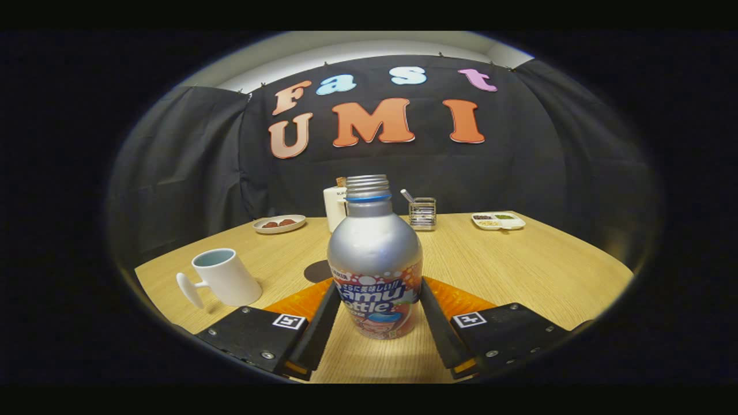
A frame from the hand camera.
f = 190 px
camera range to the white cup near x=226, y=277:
190 mm
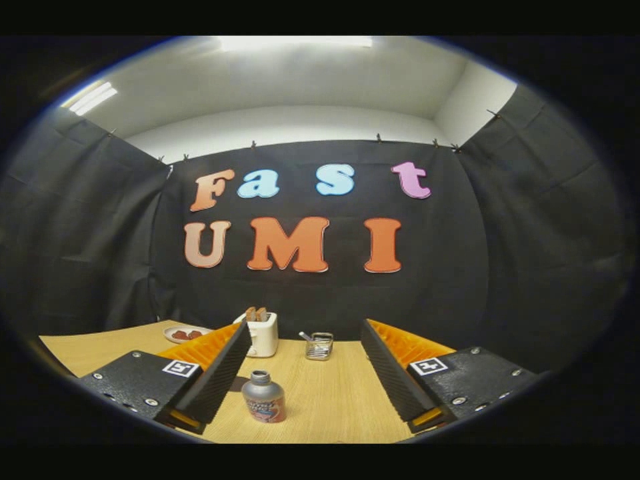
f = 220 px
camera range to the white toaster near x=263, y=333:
581 mm
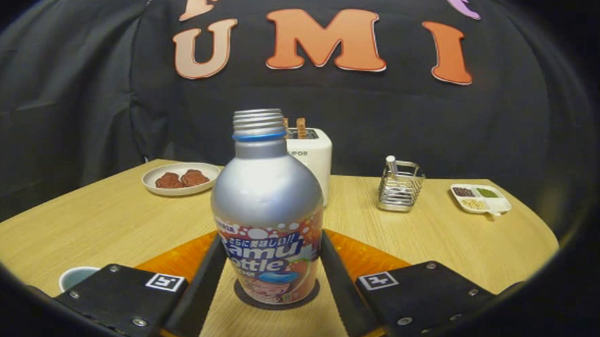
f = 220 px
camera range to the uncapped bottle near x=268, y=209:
103 mm
